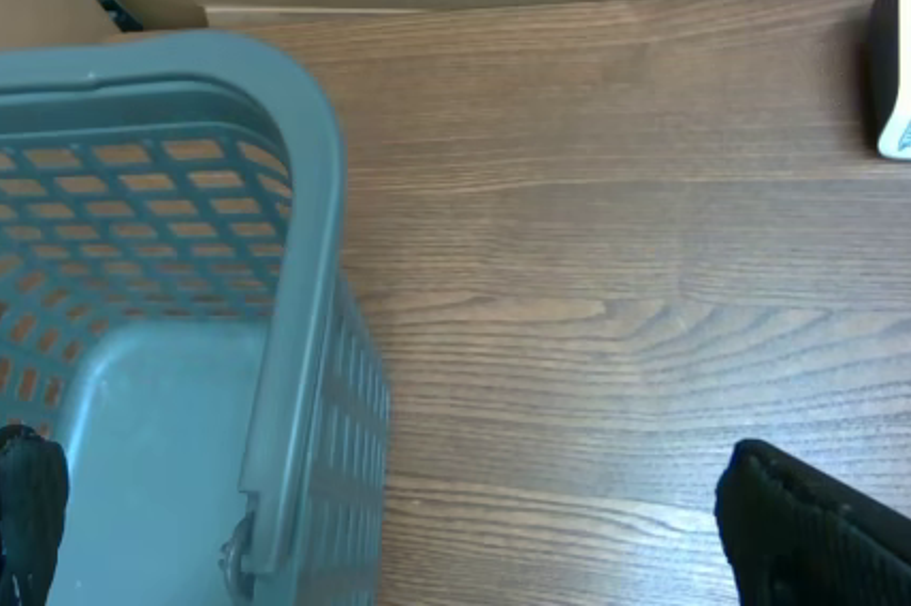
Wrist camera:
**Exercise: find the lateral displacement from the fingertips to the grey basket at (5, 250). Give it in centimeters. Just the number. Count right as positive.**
-21.6

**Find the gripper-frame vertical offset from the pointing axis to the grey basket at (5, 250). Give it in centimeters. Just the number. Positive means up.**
-11.4

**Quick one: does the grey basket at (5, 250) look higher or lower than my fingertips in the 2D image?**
higher

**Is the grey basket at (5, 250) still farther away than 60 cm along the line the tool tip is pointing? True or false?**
false

